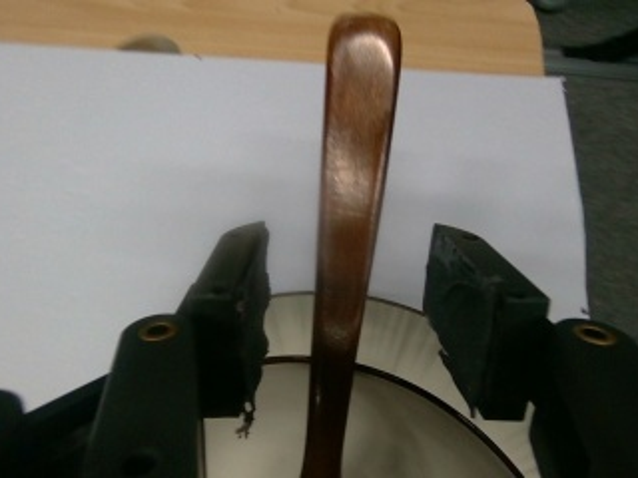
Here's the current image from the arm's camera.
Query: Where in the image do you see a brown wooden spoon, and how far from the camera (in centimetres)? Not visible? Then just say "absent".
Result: (351, 200), 7.0 cm
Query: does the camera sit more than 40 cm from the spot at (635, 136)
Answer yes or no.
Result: yes
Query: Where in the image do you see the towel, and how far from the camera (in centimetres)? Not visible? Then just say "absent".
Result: absent
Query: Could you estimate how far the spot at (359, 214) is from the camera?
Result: 7.1 cm
